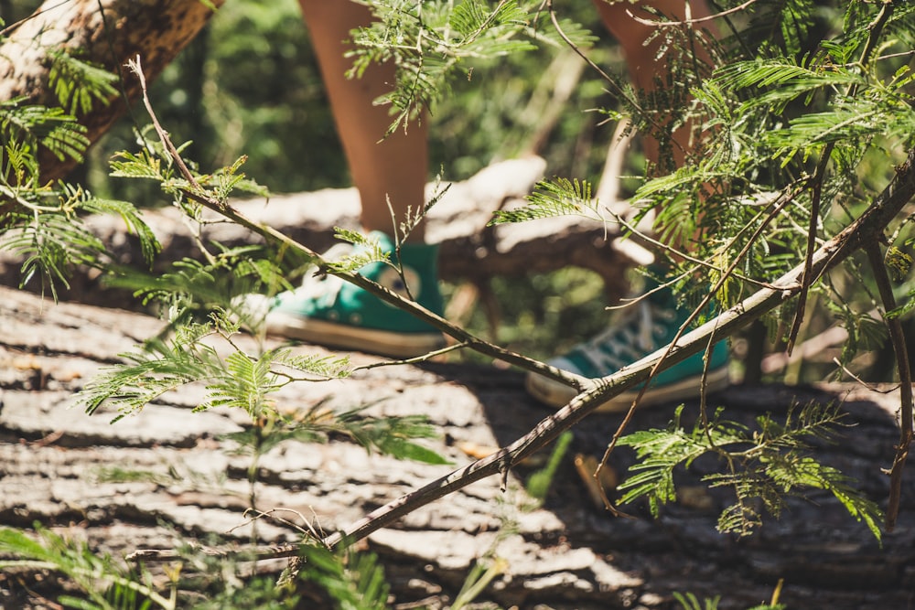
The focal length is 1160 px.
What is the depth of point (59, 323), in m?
1.427
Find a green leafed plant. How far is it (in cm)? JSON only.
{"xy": [746, 465], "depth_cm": 102.8}
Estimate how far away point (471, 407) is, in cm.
139.2
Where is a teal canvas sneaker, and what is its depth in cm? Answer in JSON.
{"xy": [631, 348], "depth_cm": 142.5}
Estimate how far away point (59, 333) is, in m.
1.409
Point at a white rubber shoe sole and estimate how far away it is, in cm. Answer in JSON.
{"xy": [353, 337], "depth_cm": 145.5}
